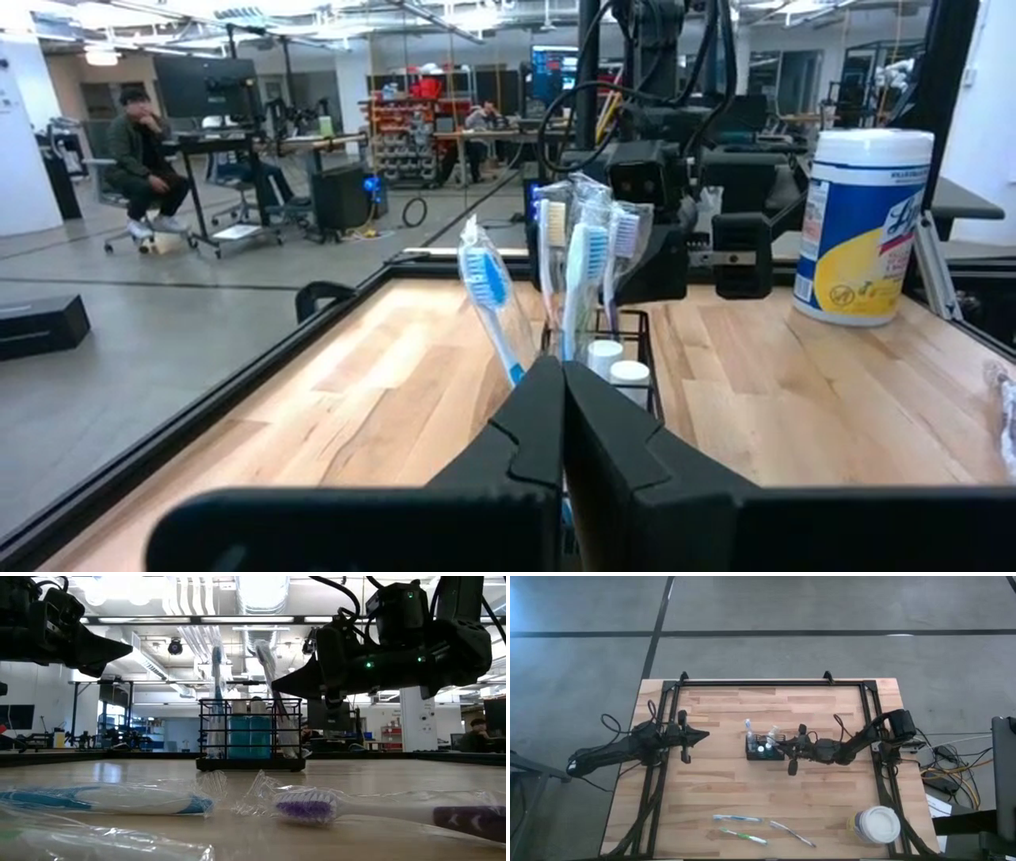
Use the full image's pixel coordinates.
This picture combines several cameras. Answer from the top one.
- Can u tell how long the big white tub at x=867, y=223 is
(A) 2048 mm
(B) 496 mm
(C) 244 mm
(D) 1008 mm
- C
